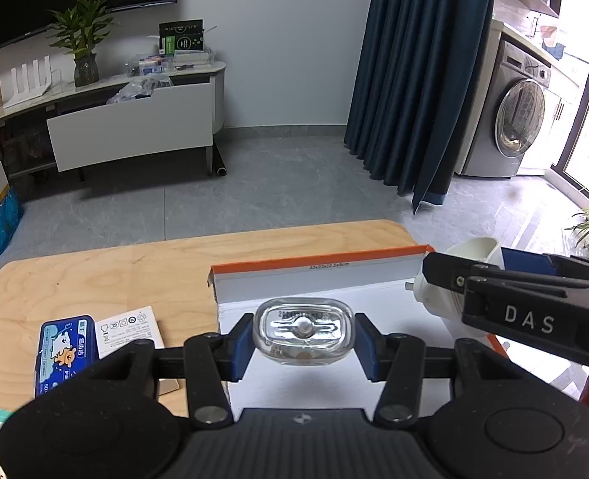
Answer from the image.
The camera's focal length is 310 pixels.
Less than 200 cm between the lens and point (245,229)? Yes.
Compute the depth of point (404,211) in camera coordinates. 119.8 cm, roughly.
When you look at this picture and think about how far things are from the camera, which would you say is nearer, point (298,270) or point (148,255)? Point (298,270) is closest.
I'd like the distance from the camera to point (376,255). Maybe 31.1 cm.
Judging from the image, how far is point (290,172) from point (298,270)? They're about 111.8 cm apart.
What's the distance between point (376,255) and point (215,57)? I get 136.8 cm.
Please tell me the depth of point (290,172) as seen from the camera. About 136.4 cm from the camera.
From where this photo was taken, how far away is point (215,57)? Roughly 126.1 cm from the viewpoint.
